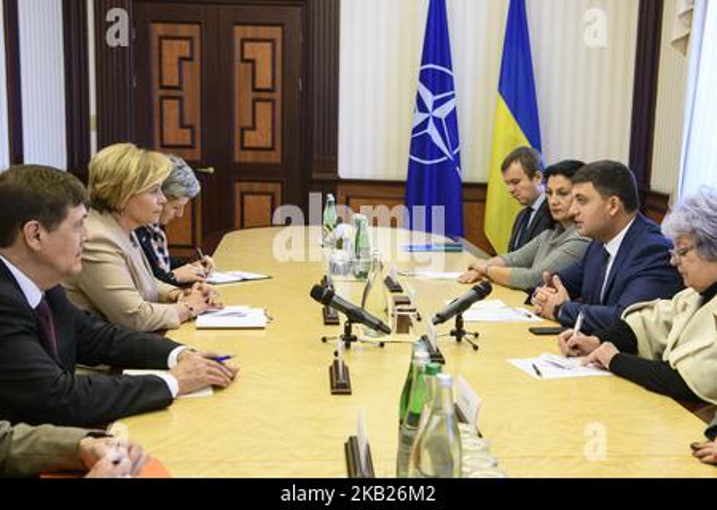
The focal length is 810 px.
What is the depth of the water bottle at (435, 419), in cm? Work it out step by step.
Opposite edges: (439, 373), (439, 477)
Physical size ≈ 16.5 cm
Size in the image = 477 − 373 = 104 px
Depth = focal length × physical size / size in the image = 810 × 16.5 / 104 = 128.5 cm
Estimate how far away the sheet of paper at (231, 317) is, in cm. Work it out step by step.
Opposite edges: (196, 317), (268, 317)
Physical size ≈ 25.1 cm
Size in the image = 268 − 196 = 72 px
Depth = focal length × physical size / size in the image = 810 × 25.1 / 72 = 282.4 cm
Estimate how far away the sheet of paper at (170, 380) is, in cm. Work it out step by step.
Opposite edges: (129, 369), (204, 397)
Physical size ≈ 20.4 cm
Size in the image = √((204 − 129)² + (397 − 369)²) = 80 px
Depth = focal length × physical size / size in the image = 810 × 20.4 / 80 = 206.6 cm
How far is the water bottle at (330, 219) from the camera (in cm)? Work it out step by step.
Opposite edges: (329, 192), (327, 242)
Physical size ≈ 30.3 cm
Size in the image = √((329 − 327)² + (242 − 192)²) = 50 px
Depth = focal length × physical size / size in the image = 810 × 30.3 / 50 = 490.9 cm
